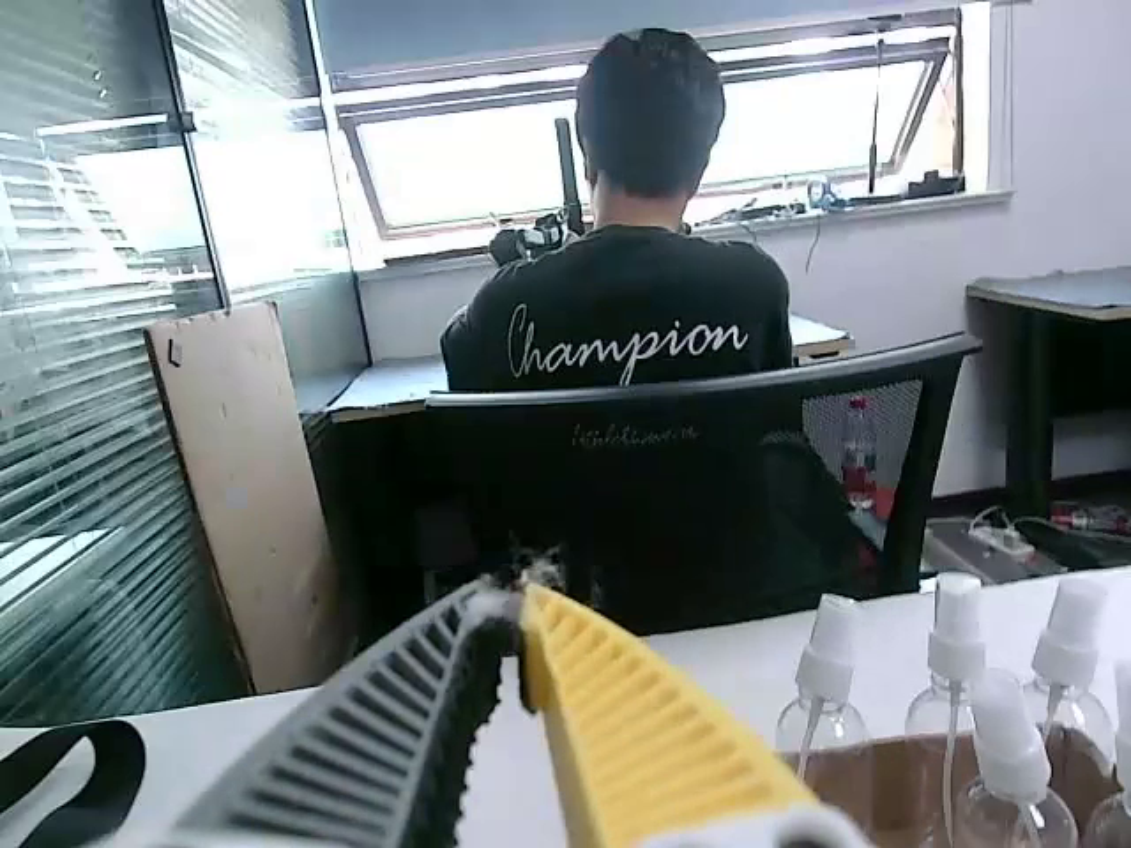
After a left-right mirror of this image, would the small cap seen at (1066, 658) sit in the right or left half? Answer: left
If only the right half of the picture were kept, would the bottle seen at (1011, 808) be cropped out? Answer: no
